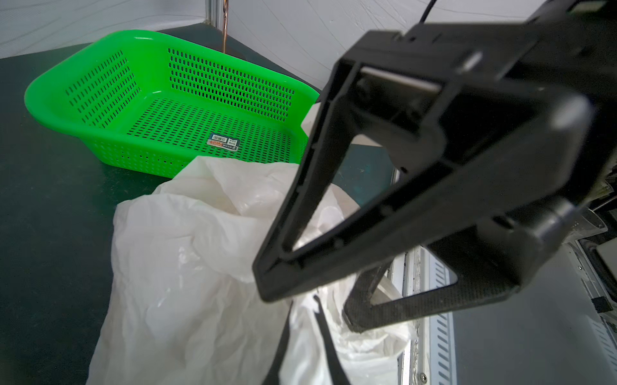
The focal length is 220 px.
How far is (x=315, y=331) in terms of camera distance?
7.2 centimetres

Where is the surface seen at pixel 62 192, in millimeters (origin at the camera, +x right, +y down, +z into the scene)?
(-309, 8, 274)

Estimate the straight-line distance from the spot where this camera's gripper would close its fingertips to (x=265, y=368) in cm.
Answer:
4.9

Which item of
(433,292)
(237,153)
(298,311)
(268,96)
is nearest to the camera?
(298,311)

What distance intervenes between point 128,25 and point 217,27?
0.258m

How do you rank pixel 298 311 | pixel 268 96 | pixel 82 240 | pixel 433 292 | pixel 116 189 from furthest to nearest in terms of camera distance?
1. pixel 268 96
2. pixel 116 189
3. pixel 82 240
4. pixel 433 292
5. pixel 298 311

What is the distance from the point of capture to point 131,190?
0.994 ft

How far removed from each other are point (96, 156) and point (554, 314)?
84.9 cm

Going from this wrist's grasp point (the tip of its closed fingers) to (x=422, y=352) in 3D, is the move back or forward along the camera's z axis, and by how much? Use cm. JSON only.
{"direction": "forward", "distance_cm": 20.5}

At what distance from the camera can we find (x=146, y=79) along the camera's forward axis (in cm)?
39.8

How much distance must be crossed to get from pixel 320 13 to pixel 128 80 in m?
0.495

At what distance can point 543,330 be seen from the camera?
392 millimetres

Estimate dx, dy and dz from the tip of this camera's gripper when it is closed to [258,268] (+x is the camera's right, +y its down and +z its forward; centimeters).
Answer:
(-2.1, -1.7, -0.1)

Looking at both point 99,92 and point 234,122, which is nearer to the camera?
point 99,92

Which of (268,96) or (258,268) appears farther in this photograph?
(268,96)

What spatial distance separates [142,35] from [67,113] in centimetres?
18.6

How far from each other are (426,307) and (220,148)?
379mm

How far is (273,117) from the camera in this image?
47.4cm

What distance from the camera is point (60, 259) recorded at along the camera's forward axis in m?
0.235

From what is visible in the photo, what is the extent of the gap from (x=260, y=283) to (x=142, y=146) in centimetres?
23.2

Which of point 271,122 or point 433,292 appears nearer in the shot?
point 433,292

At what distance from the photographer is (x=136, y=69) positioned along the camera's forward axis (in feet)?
1.236

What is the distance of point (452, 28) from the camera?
0.198 feet

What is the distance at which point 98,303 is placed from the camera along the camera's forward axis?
8.82 inches

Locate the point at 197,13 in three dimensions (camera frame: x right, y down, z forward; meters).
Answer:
(-0.340, -0.511, 0.679)

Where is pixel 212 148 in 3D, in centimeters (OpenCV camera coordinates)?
(-16.5, -6.3, 38.8)

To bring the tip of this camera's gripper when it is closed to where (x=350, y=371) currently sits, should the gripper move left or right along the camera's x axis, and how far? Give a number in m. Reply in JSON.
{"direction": "right", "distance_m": 0.022}
